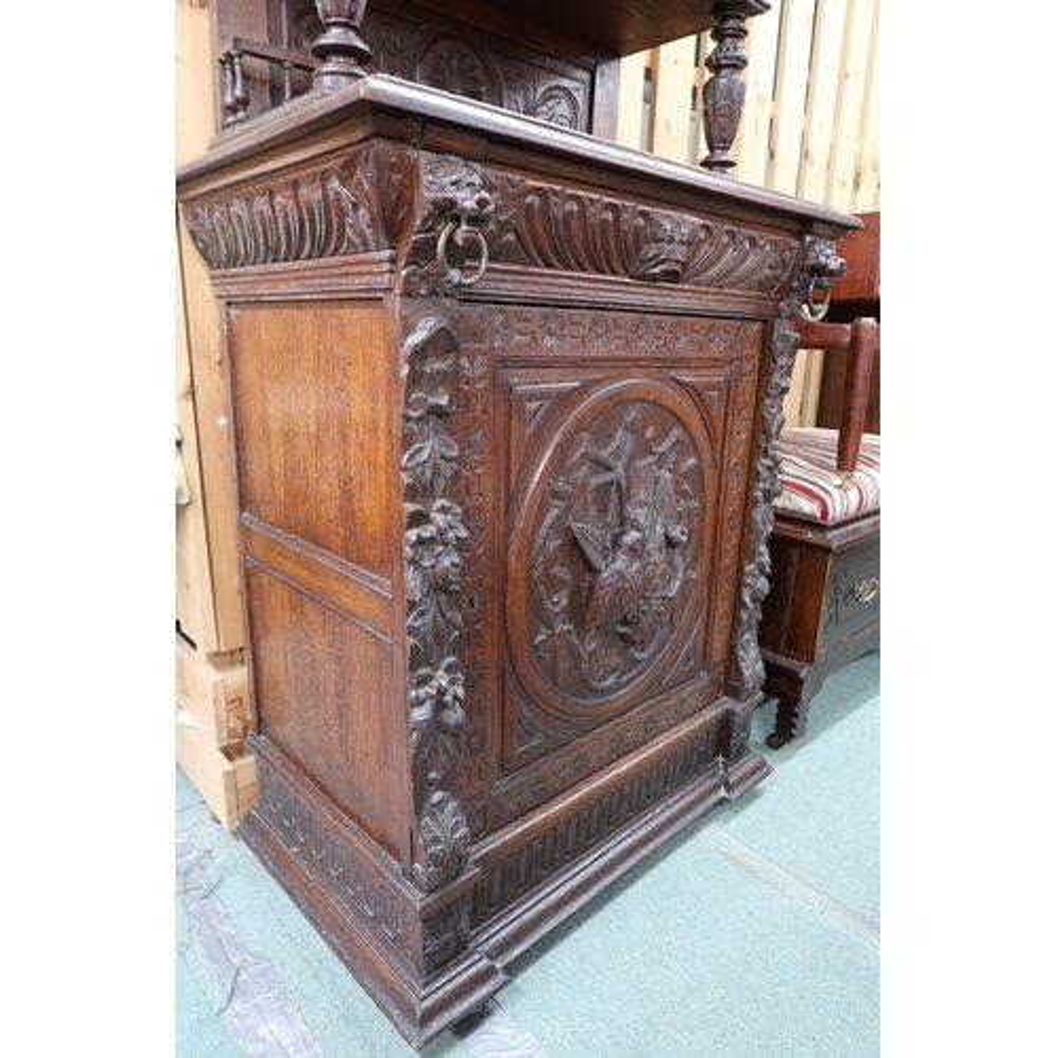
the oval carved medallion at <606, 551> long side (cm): 46
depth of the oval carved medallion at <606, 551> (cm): 123
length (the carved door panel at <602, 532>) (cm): 63
